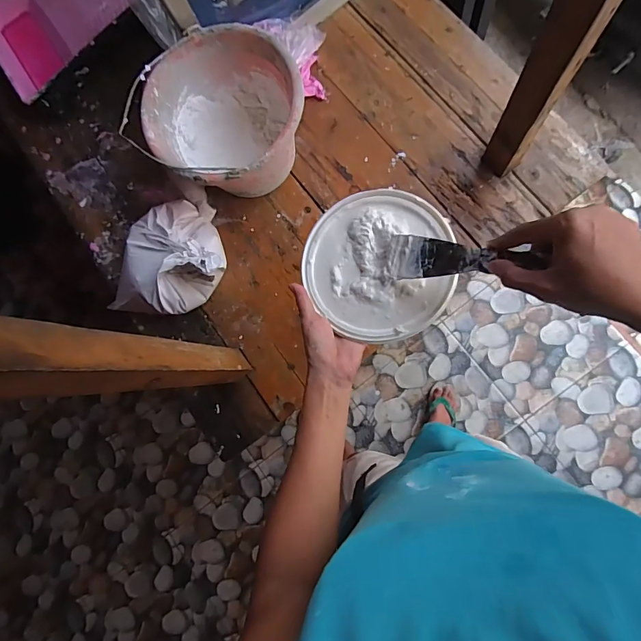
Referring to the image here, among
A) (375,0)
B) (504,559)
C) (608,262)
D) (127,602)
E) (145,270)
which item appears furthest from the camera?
(127,602)

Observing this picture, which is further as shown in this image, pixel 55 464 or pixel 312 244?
pixel 55 464

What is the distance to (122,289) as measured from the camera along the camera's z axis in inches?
28.32

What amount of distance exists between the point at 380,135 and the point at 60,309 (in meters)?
1.427

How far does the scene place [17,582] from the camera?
148.2 centimetres

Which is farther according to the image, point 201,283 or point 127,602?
point 127,602

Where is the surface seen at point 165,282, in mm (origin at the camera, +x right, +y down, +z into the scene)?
(-247, -60, 640)

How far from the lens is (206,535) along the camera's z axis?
1394 mm

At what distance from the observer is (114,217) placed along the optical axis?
764mm

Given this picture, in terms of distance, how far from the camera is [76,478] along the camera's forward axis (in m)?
1.464

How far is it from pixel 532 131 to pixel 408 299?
32.2 centimetres

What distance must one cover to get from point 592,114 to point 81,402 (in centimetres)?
216.4

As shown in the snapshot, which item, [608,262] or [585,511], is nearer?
[585,511]

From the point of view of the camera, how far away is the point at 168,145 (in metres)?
0.623

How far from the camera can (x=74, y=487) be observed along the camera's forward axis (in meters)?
1.481

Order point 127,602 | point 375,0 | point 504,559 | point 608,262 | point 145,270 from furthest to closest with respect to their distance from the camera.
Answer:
point 127,602, point 375,0, point 145,270, point 608,262, point 504,559

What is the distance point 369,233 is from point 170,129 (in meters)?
0.399

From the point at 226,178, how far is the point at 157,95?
0.639ft

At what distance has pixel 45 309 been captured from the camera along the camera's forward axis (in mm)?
1541

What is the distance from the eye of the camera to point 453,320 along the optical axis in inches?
52.46

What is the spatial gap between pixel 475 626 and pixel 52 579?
182.1 cm

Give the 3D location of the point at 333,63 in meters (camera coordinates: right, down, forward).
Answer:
(0.023, -0.464, 0.729)

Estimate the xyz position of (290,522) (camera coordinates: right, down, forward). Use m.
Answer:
(-0.029, 0.195, 0.389)
